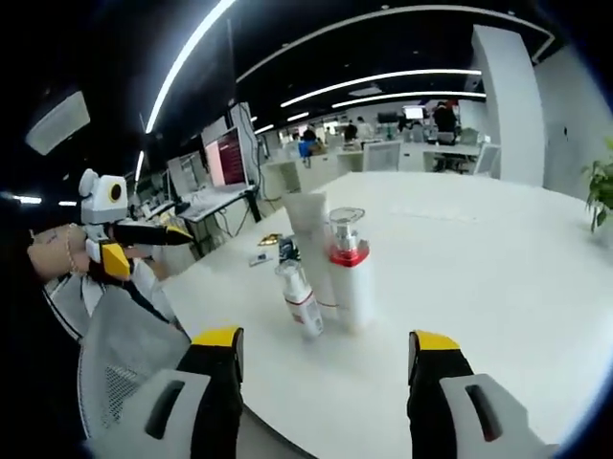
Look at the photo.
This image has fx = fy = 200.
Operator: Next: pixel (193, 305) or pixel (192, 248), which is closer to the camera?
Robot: pixel (193, 305)
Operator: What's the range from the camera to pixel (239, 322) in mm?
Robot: 311
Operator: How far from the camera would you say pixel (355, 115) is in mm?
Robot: 5229
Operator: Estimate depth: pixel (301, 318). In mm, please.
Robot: 233
